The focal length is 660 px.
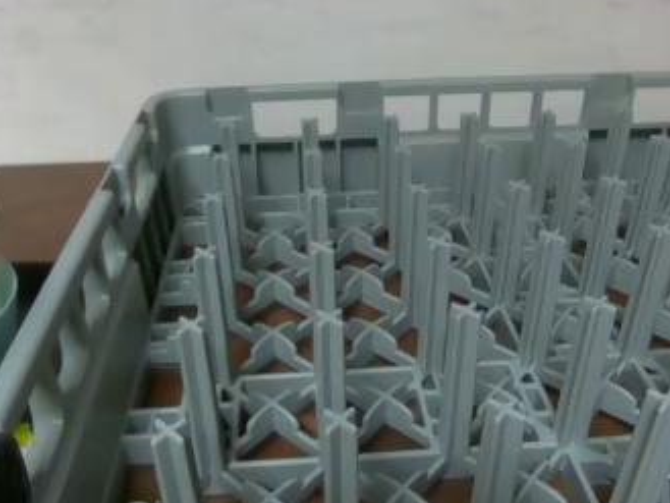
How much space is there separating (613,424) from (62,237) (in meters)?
0.397

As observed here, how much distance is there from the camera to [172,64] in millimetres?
573

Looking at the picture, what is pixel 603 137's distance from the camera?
0.506m

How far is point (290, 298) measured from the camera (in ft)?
1.307

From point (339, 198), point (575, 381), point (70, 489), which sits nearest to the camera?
point (70, 489)

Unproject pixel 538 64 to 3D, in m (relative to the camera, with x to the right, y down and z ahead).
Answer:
(0.182, -0.168, 0.588)

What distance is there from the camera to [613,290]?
41.4cm

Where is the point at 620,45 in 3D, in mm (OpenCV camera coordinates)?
(254, -183, 583)

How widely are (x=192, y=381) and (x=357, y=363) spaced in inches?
4.15

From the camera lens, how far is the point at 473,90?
485 mm

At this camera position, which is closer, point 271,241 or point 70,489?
point 70,489

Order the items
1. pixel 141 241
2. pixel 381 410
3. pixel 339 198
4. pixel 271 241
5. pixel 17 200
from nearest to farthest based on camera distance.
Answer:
pixel 381 410, pixel 141 241, pixel 271 241, pixel 339 198, pixel 17 200

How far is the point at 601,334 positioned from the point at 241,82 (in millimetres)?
412

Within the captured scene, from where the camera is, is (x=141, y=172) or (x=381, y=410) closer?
(x=381, y=410)

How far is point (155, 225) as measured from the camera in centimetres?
41.9

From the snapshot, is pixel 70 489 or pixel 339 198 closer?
pixel 70 489

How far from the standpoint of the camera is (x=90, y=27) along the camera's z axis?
1.819 feet

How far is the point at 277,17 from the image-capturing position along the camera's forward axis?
0.557m

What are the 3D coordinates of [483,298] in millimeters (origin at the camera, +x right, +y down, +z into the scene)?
(89, 28, 395)

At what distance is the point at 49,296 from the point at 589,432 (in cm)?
24.8

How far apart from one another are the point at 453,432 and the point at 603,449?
0.071m

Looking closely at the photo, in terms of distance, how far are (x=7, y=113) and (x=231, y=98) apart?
0.243 m

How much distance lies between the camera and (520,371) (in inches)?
13.18
